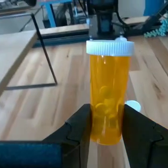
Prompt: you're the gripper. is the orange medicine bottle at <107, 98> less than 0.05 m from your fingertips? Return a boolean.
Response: True

